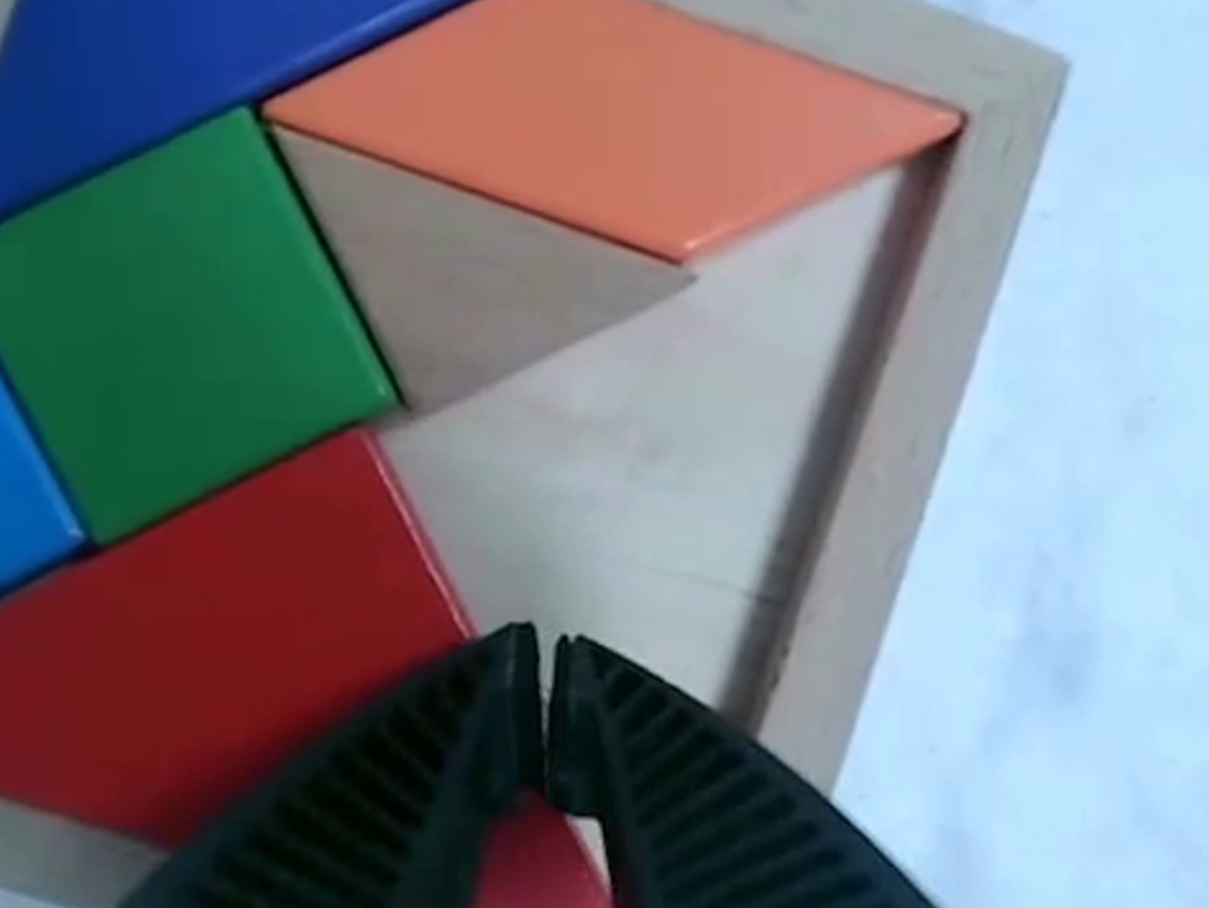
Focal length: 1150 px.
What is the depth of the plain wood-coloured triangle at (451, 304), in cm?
14.2
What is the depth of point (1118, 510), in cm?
14.9
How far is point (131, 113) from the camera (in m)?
0.14
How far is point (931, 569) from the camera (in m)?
0.15
